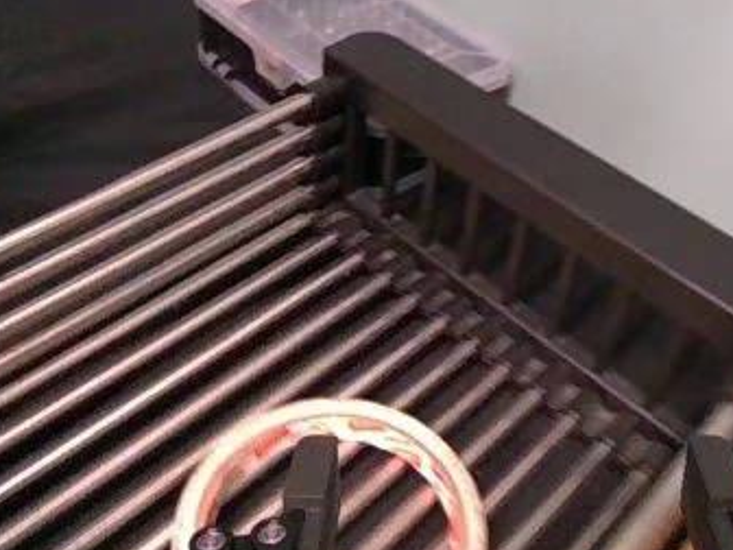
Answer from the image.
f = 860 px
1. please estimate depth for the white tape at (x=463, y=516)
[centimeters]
27.4 cm
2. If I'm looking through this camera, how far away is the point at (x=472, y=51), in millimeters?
415 mm
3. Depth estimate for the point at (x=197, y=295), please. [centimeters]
35.5 cm
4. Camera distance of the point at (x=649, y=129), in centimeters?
36.7 cm
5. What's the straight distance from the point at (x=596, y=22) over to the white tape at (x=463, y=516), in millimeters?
219 mm
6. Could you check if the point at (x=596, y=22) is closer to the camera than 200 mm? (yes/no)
No
